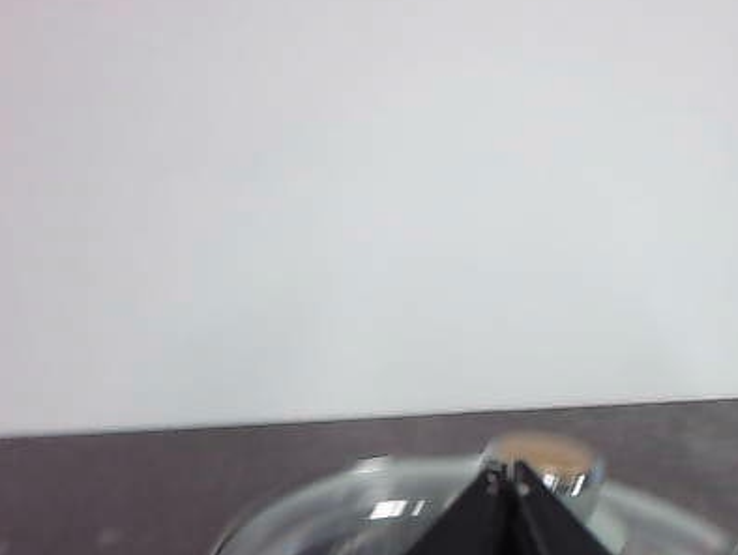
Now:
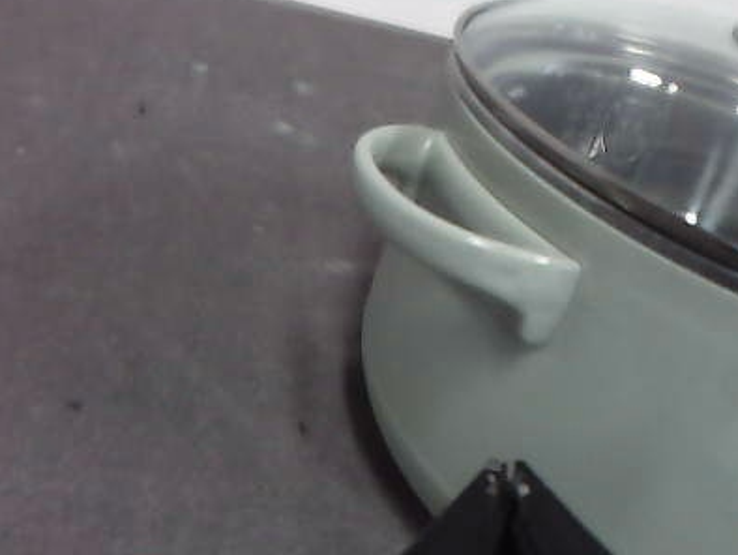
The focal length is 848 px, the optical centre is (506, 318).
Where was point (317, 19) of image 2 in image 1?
[124, 446]
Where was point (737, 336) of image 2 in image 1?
out of view
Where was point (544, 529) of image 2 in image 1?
on the gripper
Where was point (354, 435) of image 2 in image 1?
out of view
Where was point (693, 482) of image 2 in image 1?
out of view
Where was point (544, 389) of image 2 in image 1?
out of view
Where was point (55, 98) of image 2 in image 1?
out of view
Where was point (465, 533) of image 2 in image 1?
on the gripper
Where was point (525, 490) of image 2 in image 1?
on the gripper
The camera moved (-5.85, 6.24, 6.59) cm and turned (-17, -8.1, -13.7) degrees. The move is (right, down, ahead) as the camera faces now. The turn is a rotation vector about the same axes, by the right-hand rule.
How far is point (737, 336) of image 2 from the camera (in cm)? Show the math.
Same point in image 1: out of view, so can't triangulate
Depth ≈ 18.5 cm
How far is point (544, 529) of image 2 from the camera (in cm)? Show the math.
Same point in image 1: it moves with the camera, so can't triangulate
Depth ≈ 10.5 cm
